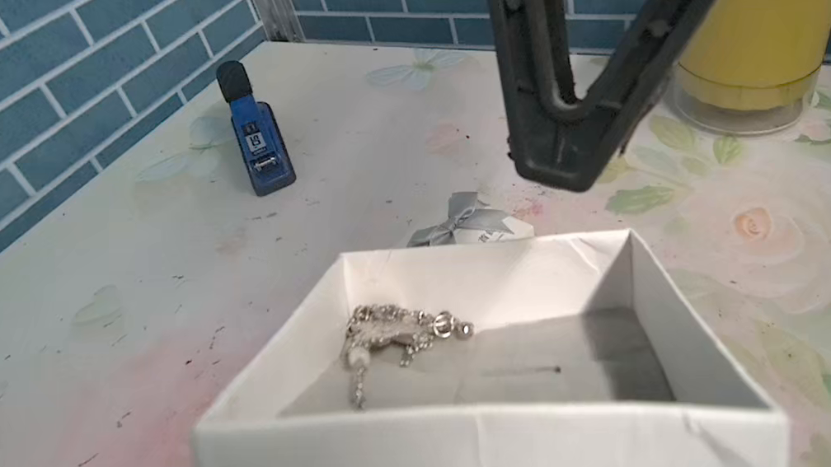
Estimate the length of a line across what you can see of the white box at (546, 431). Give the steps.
True span: about 7.0 cm
Edge pixels: (194, 431), (788, 431)
Span in pixels = 788 - 194 = 594 px
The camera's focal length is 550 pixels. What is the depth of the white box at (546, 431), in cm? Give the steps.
Distance = focal length * true span / span in pixels = 550 * 7.0 / 594 = 6.5 cm
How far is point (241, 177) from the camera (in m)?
0.501
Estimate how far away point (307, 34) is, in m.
0.779
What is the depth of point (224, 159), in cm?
52.7
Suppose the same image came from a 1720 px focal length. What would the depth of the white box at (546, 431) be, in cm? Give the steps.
Distance = focal length * true span / span in pixels = 1720 * 7.0 / 594 = 20.3 cm
